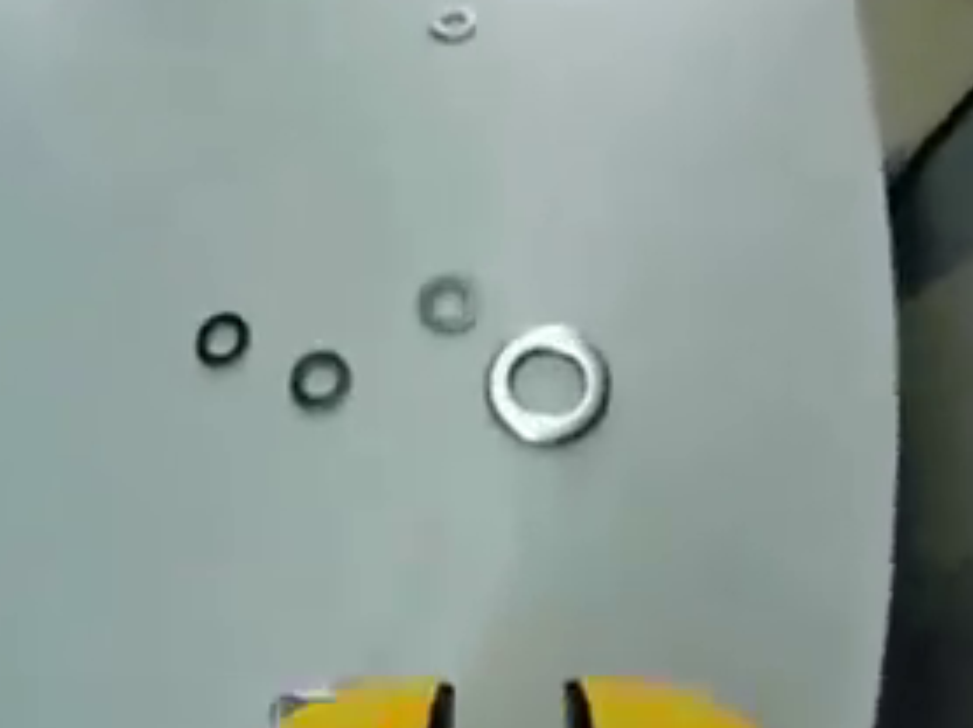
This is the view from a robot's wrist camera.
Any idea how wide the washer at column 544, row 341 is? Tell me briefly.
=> Close to 3.6 centimeters.
